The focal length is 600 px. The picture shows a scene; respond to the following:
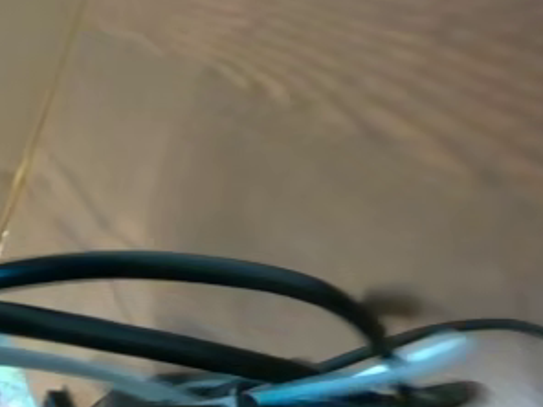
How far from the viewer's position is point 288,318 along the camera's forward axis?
0.422 m

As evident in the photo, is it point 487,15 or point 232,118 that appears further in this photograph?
point 232,118

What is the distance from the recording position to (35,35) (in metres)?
0.814

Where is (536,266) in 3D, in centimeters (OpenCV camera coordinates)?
(12.7, 3.2, 31.5)

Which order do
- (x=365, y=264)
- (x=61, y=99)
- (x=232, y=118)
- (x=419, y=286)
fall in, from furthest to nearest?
(x=61, y=99) → (x=232, y=118) → (x=365, y=264) → (x=419, y=286)

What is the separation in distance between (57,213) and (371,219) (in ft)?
1.647

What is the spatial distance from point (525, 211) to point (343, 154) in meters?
0.129

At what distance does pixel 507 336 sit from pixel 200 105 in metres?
0.345

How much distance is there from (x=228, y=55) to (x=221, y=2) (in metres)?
0.063

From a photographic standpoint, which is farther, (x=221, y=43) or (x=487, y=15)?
(x=221, y=43)

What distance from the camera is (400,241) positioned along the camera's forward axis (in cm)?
37.3

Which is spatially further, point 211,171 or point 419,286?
point 211,171

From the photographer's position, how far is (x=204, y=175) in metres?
0.534

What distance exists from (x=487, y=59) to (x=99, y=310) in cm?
44.5

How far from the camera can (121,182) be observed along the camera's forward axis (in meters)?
0.645

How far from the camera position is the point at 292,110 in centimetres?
46.9

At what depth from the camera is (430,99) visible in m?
0.381

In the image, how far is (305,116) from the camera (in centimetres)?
45.5

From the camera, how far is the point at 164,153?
592mm

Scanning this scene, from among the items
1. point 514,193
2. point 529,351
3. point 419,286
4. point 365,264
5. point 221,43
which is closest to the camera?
point 529,351

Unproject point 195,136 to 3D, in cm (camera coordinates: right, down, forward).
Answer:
(-7.2, -6.2, 55.7)

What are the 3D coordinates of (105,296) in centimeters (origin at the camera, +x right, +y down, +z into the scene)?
(-17.9, 9.9, 61.8)

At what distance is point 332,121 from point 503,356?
0.638 ft
